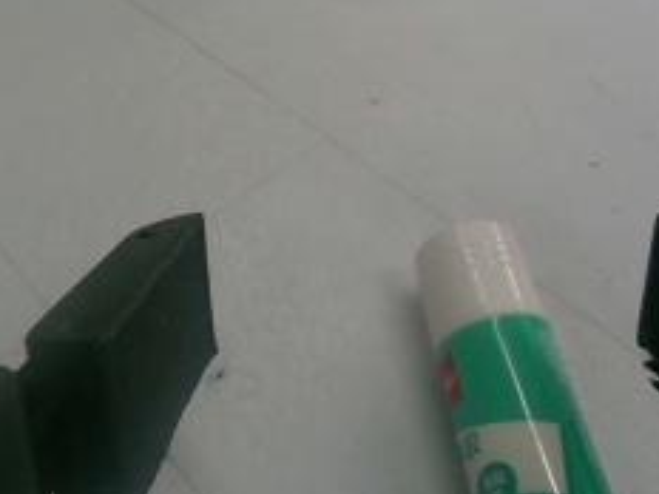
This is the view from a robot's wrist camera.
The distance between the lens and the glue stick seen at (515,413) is 12 cm.
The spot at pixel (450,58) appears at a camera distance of 22 cm.
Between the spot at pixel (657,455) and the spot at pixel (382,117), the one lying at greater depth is the spot at pixel (382,117).
